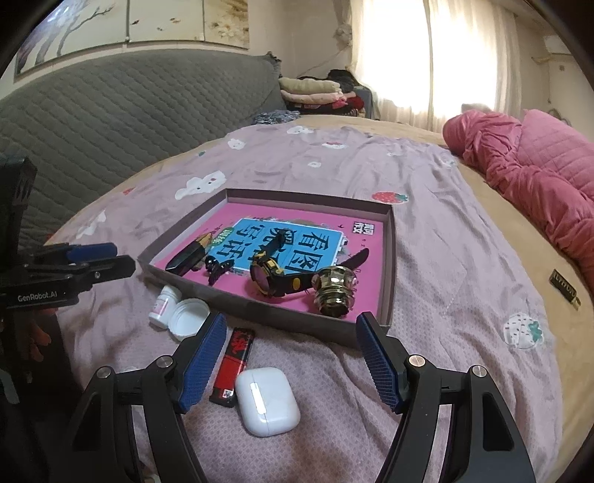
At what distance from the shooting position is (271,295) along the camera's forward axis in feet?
0.73

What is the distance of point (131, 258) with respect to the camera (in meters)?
0.16

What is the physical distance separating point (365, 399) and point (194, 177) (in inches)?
23.72

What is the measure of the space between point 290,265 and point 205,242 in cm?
11.9

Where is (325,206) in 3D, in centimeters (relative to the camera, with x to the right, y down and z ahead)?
(5.3, -7.9, 36.3)

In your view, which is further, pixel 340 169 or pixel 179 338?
pixel 340 169

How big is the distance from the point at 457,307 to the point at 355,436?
0.590ft

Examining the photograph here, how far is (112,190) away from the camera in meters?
0.59

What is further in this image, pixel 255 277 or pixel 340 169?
pixel 340 169

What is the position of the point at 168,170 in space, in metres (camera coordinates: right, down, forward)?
(-0.389, -0.263, 0.610)

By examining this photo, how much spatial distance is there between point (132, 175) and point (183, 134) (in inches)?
13.05

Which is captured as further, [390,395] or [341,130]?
[341,130]

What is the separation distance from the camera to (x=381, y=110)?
2.18m

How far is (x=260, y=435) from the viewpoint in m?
0.13

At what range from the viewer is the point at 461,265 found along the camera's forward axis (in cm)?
25.6

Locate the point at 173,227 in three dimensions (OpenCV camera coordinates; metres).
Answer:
(-0.180, -0.041, 0.312)

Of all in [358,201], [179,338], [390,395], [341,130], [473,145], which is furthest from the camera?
[341,130]

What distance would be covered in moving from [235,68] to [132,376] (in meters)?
1.60

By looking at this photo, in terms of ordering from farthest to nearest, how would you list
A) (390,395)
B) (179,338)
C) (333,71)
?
(333,71) → (179,338) → (390,395)

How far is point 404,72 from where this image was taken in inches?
67.78

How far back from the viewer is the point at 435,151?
67.5cm

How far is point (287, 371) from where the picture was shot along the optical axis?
0.18m

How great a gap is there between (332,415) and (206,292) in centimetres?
16.3
